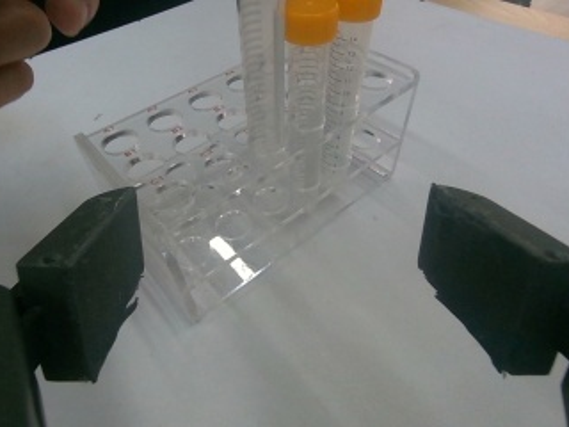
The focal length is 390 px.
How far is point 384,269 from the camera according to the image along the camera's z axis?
20.9cm

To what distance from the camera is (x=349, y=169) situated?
0.243 meters

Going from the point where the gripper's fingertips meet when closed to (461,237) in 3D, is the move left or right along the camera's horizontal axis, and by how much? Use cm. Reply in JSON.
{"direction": "right", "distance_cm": 3.9}

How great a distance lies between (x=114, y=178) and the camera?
0.156 meters

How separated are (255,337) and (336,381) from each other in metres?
0.042

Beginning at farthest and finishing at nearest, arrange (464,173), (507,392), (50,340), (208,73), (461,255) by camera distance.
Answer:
(208,73)
(464,173)
(507,392)
(461,255)
(50,340)

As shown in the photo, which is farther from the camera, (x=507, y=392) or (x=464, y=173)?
(x=464, y=173)

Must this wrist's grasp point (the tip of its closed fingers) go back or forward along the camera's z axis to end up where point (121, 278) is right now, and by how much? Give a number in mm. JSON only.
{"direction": "back", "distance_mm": 31}

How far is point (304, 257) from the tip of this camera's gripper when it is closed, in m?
0.104

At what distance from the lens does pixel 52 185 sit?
25.5 cm

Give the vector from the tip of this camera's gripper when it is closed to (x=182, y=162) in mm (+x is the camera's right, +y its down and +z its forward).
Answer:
(-44, -28, 51)

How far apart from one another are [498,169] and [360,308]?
0.140 meters

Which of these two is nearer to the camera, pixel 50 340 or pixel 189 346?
pixel 50 340

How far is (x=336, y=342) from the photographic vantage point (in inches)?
7.21

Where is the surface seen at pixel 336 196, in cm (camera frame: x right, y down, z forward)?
(3.2, -1.1, 24.3)

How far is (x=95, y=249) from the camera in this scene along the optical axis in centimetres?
7.1

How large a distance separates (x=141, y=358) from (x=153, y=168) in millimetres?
90

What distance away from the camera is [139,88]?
13.11 inches

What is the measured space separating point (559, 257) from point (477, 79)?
0.995 feet

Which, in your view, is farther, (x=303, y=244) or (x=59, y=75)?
(x=59, y=75)

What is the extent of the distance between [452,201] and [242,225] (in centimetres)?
11.3

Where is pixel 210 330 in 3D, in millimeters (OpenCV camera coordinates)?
(-36, 57, 187)

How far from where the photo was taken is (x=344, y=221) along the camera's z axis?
0.231 metres

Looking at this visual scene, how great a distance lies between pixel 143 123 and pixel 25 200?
0.421 feet

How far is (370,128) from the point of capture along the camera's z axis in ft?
0.775

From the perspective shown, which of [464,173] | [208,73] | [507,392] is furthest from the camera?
[208,73]

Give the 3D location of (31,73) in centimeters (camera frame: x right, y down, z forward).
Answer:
(-10.5, -5.8, 15.1)
